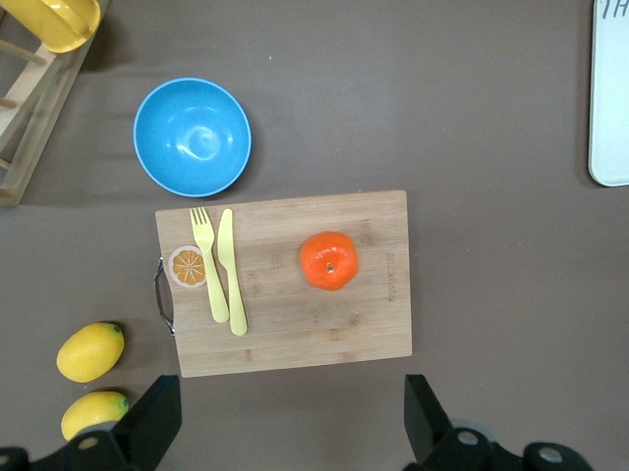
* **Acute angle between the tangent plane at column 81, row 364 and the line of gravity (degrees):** 83
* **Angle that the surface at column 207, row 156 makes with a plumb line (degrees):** 83
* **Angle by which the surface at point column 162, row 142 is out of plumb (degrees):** 47
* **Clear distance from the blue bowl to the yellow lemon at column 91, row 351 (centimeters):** 20
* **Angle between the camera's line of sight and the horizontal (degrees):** 80
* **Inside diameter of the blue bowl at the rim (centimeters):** 12
